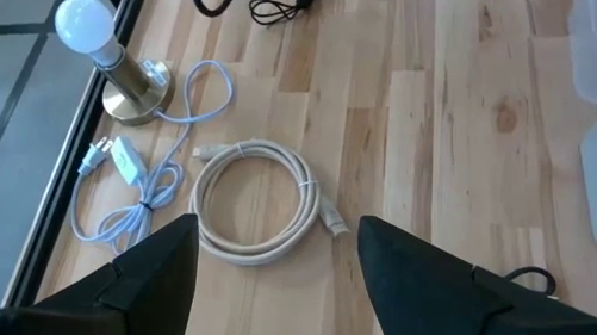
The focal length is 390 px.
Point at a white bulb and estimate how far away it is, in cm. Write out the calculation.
Location: (84, 24)
Edge pixels: (72, 49), (109, 12)
Apparent size = sqrt((109 - 72)^2 + (49 - 12)^2) = 52 px
Physical size ≈ 5.5 cm
Distance = focal length * physical size / apparent size = 390 * 5.5 / 52 = 41.2 cm
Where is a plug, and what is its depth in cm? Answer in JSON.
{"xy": [126, 157], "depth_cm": 43.9}
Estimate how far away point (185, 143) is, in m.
0.468
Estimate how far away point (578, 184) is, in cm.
34.1
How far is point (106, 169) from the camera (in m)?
0.478
